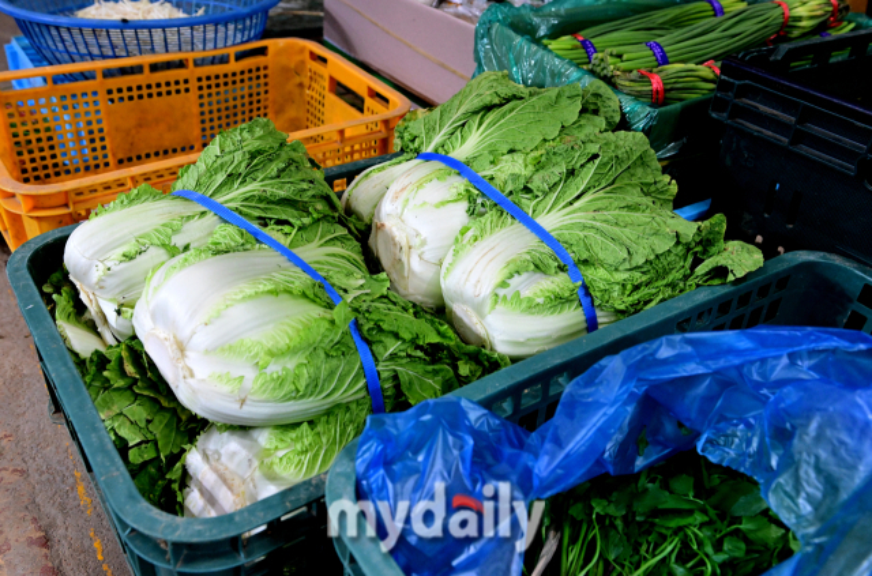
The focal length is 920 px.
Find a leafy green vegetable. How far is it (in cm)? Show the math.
Pixel: (289, 331)
Edges: (136, 312), (504, 358)
Apparent size = √((504 − 136)² + (358 − 312)²) = 371 px
True size ≈ 33.8 cm
Distance from the camera = focal length × true size / apparent size = 920 × 33.8 / 371 = 83.8 cm
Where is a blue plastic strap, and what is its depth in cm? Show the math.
Pixel: (307, 270)
Edges: (192, 191), (383, 411)
Apparent size = √((383 − 192)² + (411 − 191)²) = 291 px
True size ≈ 27.4 cm
Distance from the camera = focal length × true size / apparent size = 920 × 27.4 / 291 = 86.6 cm
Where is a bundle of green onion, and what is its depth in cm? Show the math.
Pixel: (669, 83)
Edges: (615, 86), (717, 81)
Apparent size = √((717 − 615)² + (86 − 81)²) = 102 px
True size ≈ 14.5 cm
Distance from the camera = focal length × true size / apparent size = 920 × 14.5 / 102 = 130.8 cm
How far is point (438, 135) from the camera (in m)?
1.117
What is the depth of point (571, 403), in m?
0.729
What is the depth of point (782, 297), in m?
0.970
